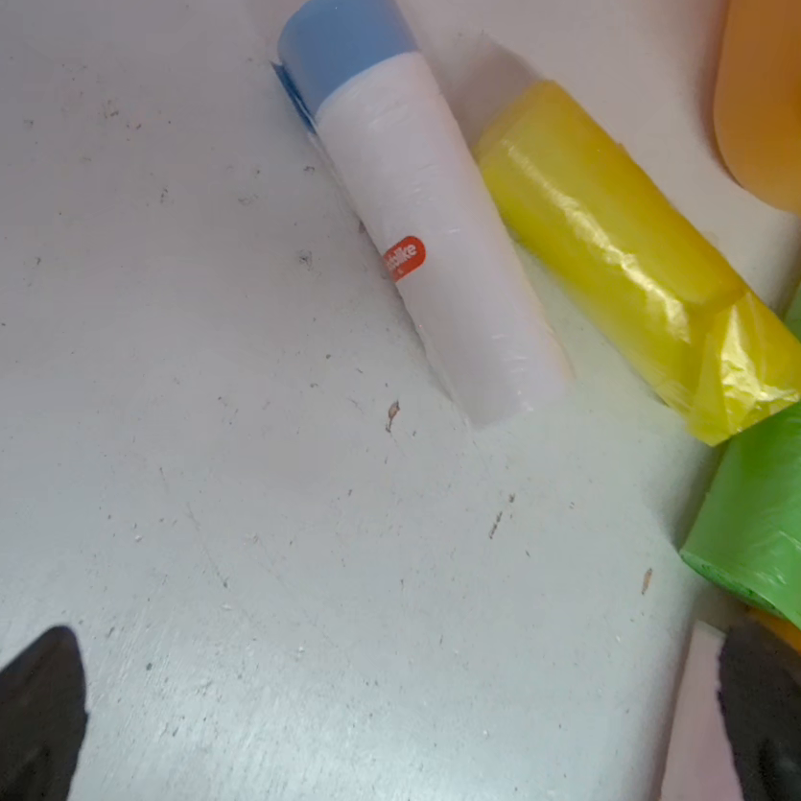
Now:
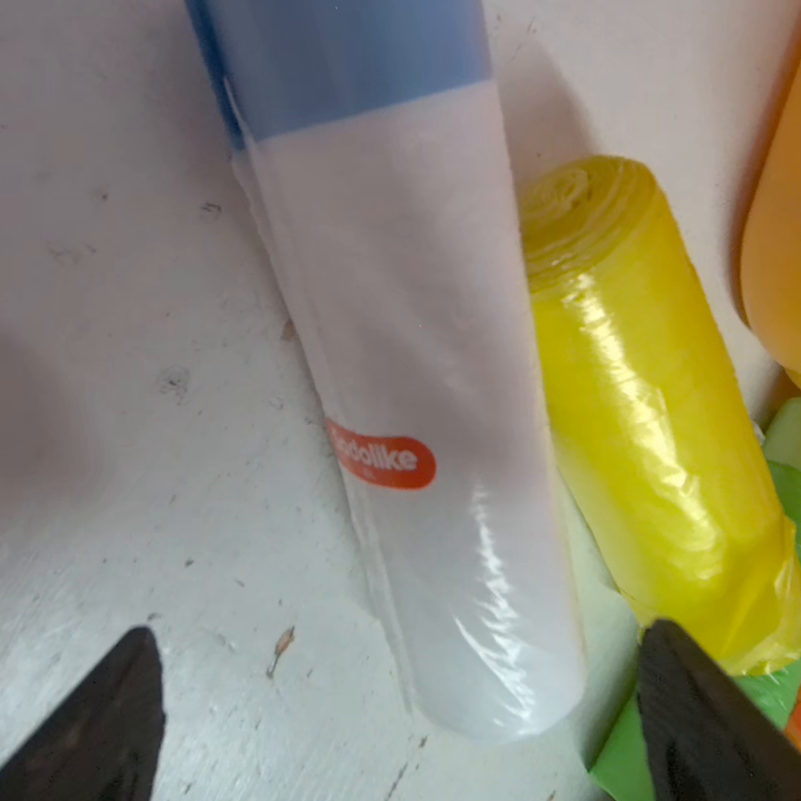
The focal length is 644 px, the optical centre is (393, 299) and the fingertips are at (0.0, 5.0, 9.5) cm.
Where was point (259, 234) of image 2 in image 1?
[335, 176]
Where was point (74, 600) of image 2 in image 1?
[270, 373]
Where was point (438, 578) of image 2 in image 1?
[448, 318]
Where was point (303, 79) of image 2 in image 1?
[322, 85]
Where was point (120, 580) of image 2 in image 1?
[291, 364]
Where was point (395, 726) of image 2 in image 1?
[487, 482]
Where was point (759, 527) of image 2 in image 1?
[707, 291]
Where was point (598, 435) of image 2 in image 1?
[559, 243]
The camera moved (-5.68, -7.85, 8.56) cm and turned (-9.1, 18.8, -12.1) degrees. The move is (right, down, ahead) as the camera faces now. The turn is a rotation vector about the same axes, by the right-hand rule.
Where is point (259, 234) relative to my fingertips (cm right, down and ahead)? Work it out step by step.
In image 1: (335, 176)
Lens distortion: small
With the camera's turn undone = (335, 176) rotated by (9.1, -18.8, 12.1) degrees = (144, 15)
Shift in y = 15 - 234 = -219 px
Pixels from centre = 15 - 299 = -284 px
Depth = (focal length × move down - pixels from centre × move ahead) / shift = (644 × (-7.85) - (-284) × 8.56) / (-219) = (-5055.4 - (-2431.04)) / (-219) = -2624.36 / (-219) = 12.0 cm
Right of the camera = (x - centre x) × depth / focal length = (259 - 393) × 12.0 / 644 = -2.5 cm
Down from the camera = (y - centre y) × depth / focal length = (234 - 299) × 12.0 / 644 = -1.2 cm
From the fingertips = (right, down, depth) - fingertips = (-2.5, -1.2, 12.0) - (0.0, 5.0, 9.5) = (-2.5, -6.2, 2.5) cm
Between the fingers? no
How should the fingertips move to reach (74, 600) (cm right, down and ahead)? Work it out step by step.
In image 1: (270, 373)
Lens distortion: small
With the camera's turn undone = (270, 373) rotated by (9.1, -18.8, 12.1) degrees = (25, 218)
Shift in y = 218 - 600 = -382 px
Pixels from centre = 218 - 299 = -81 px
Depth = (focal length × move down - pixels from centre × move ahead) / shift = (644 × (-7.85) - (-81) × 8.56) / (-382) = (-5055.4 - (-693.36)) / (-382) = -4362.04 / (-382) = 11.4 cm
Right of the camera ≈ -5.7 cm
Down from the camera ≈ 5.0 cm
From the fingertips = (right, down, depth) - fingertips = (-5.7, 5.0, 11.4) - (0.0, 5.0, 9.5) = (-5.7, 0.0, 1.9) cm
Between the fingers? no
